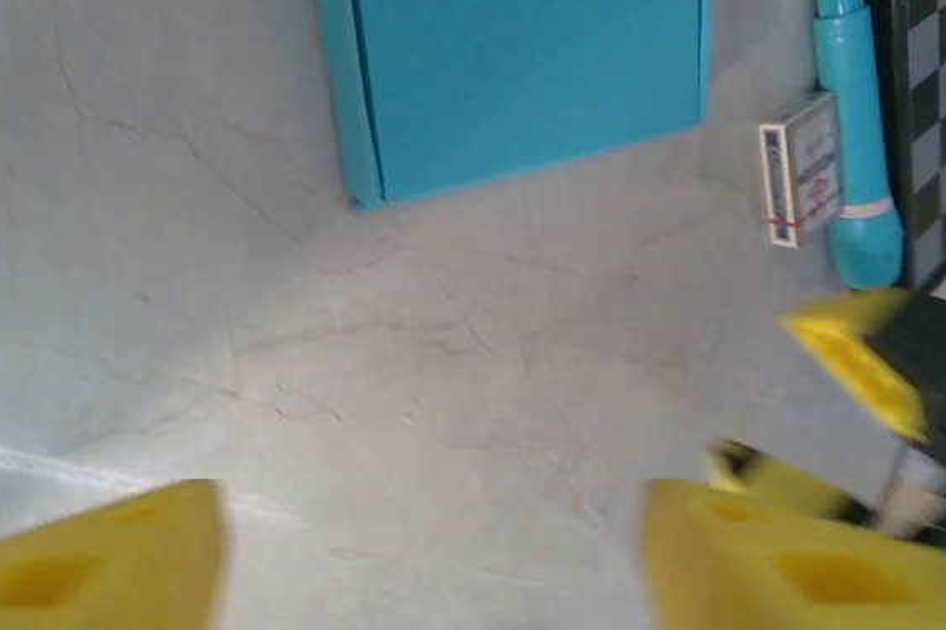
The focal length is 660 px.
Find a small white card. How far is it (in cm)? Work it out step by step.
Location: (798, 180)
Opposite edges: (796, 106), (802, 240)
Span in pixels = sqrt((802 - 796)^2 + (240 - 106)^2) = 134 px
Real span ≈ 9.0 cm
Depth = focal length * real span / span in pixels = 660 * 9.0 / 134 = 44.3 cm
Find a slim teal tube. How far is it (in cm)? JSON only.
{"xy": [849, 180], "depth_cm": 45.5}
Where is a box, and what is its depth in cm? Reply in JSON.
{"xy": [520, 12], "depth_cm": 27.4}
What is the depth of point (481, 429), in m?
0.344
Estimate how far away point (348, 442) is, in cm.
30.2
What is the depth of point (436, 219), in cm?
30.4
